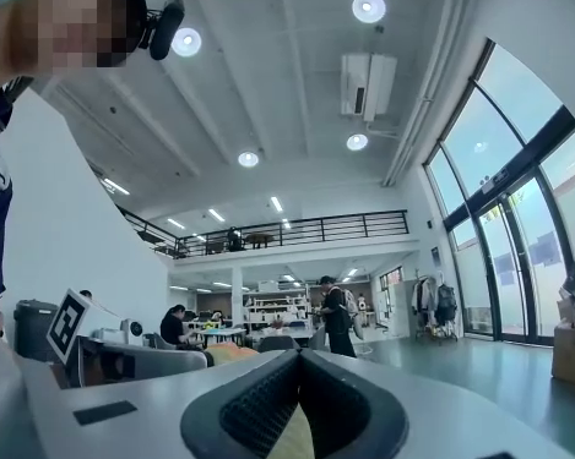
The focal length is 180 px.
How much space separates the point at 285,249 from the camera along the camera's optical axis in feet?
16.956

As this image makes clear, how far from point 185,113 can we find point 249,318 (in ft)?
20.473

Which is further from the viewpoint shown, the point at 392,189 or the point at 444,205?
the point at 392,189

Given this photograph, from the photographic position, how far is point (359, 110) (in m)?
3.451

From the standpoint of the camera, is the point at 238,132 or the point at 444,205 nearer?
the point at 444,205

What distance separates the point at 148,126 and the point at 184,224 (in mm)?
5201

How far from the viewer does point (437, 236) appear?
368.5 centimetres

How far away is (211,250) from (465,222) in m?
7.175

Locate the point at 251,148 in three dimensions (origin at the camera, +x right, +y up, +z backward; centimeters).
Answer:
(-120.4, 275.6, -616.4)

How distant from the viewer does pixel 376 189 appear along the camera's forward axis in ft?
19.357

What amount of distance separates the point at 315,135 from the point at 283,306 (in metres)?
5.234

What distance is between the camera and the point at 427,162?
167.52 inches

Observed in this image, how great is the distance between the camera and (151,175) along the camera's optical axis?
6.488 metres

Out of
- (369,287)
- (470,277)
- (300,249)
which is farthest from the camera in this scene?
(369,287)

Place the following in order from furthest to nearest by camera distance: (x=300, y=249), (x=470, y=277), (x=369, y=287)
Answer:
(x=369, y=287)
(x=300, y=249)
(x=470, y=277)

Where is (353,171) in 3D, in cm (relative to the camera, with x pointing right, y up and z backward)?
(218.7, 198.0, -600.3)

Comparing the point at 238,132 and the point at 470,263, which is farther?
the point at 238,132

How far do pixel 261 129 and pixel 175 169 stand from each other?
3628 millimetres

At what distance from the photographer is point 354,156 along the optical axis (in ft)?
20.268

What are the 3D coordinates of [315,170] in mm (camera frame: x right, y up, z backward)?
(937, 2015, -6244)

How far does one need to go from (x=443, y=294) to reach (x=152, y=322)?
5717mm

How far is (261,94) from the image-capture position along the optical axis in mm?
4518

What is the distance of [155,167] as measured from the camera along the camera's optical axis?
6140 millimetres
